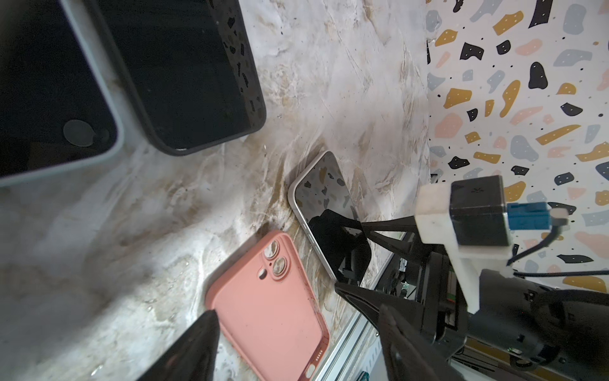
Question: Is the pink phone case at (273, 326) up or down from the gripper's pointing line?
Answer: down

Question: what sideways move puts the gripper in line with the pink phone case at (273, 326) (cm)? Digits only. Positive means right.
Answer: -2.1

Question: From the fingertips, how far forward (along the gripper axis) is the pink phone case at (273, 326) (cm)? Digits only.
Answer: 5.6

